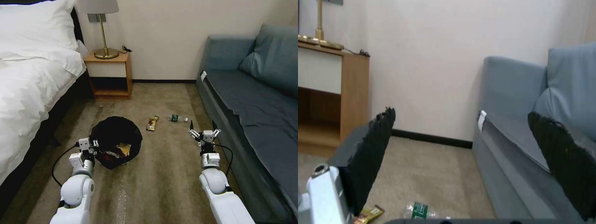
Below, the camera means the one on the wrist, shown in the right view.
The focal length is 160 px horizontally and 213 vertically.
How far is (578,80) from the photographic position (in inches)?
35.92

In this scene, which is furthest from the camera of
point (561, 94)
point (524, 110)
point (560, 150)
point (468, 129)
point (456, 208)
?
point (468, 129)

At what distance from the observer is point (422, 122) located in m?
1.294

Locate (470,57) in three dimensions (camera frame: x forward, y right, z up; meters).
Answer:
(1.252, 0.188, 0.317)

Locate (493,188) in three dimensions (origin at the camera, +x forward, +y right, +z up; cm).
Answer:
(74.0, 21.7, -26.7)

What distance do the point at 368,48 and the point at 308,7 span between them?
424mm

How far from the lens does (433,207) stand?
72.8 centimetres

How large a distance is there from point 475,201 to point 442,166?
0.289 m

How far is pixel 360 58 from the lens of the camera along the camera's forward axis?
38.87 inches

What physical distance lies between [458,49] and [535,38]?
0.609 m

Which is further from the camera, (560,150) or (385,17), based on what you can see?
(385,17)

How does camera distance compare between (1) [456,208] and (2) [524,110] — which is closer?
(1) [456,208]

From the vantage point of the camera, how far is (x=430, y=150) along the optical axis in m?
1.193

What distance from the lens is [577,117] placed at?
2.775ft

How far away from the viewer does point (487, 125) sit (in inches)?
35.03

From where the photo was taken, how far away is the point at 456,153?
1.226m

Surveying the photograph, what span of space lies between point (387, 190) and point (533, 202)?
24.53 inches

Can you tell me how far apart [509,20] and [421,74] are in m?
0.744

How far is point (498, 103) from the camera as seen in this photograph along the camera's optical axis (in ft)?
3.686

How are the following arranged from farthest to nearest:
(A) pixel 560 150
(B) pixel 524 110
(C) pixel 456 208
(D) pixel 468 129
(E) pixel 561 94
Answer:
(D) pixel 468 129 → (B) pixel 524 110 → (E) pixel 561 94 → (C) pixel 456 208 → (A) pixel 560 150

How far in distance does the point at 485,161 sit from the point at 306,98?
3.997ft

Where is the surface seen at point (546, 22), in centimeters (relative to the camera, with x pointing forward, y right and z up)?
(125.4, 77.9, 52.8)

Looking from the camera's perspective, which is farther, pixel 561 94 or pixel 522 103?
pixel 522 103
